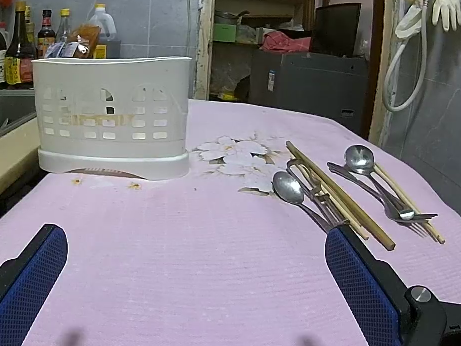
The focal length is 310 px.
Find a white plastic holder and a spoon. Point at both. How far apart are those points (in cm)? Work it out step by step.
White plastic holder: pixel (106, 114), depth ≈ 31.4 cm
Spoon: pixel (287, 186), depth ≈ 30.7 cm
Offset in the image plane ≈ 20.3 cm
Depth offset = 31.4 − 30.7 = 0.7 cm
Total distance = √(offset in the image plane² + depth offset²) = √(20.3² + 0.7²) = 20.3 cm
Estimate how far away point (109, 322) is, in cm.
14.5
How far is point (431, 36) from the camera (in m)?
0.824
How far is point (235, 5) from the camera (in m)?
2.116
